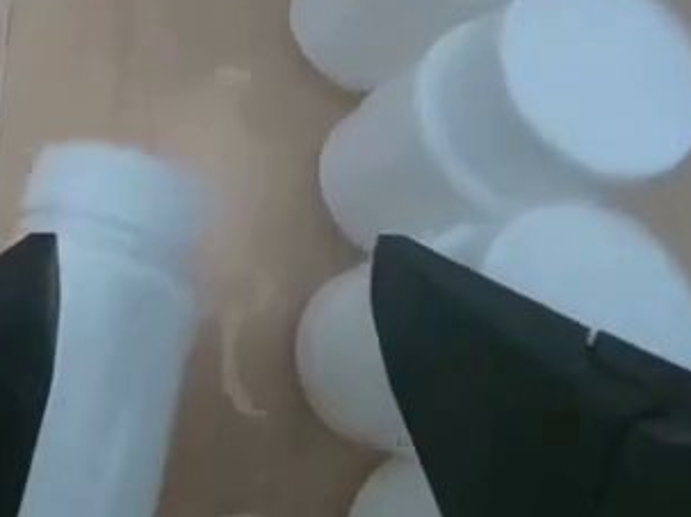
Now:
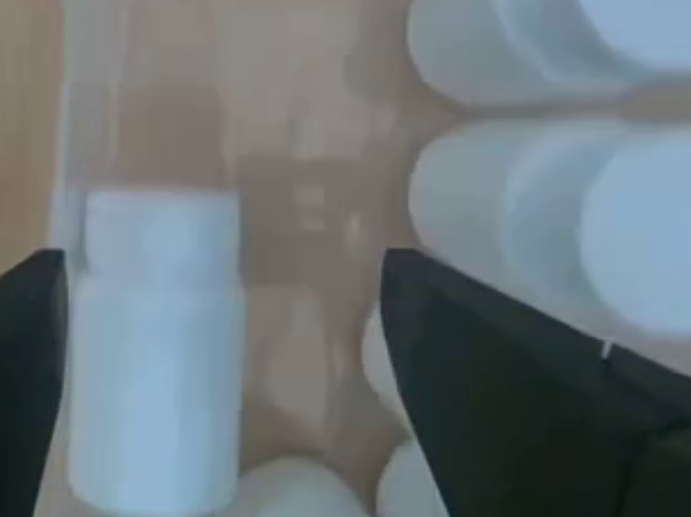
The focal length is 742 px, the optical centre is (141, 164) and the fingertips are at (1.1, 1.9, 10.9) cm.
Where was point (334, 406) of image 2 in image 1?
[275, 442]
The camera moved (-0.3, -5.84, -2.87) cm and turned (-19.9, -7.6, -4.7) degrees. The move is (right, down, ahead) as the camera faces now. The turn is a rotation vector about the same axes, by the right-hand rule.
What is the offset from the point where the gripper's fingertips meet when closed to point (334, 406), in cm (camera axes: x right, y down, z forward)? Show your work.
Same point in image 1: (275, 442)
Lens distortion: small
With the camera's turn undone = (275, 442) rotated by (19.9, 7.6, 4.7) degrees = (355, 190)
Disparity in y = 190 - 406 = -216 px
Pixels from centre = 190 - 164 = 26 px
Depth = (focal length · move down - pixels from centre · move ahead) / disparity = (742 · (-5.84) - 26 · (-2.87)) / (-216) = (-4333.28 - (-74.62)) / (-216) = -4258.66 / (-216) = 19.7 cm
Right of the camera = (x - centre x) · depth / focal length = (334 - 141) · 19.7 / 742 = 5.1 cm
Down from the camera = (y - centre y) · depth / focal length = (406 - 164) · 19.7 / 742 = 6.4 cm
Offset = (right, down, depth) - fingertips = (5.1, 6.4, 19.7) - (1.1, 1.9, 10.9) = (4.0, 4.5, 8.8) cm
Would the fingertips close on that exact spot? no
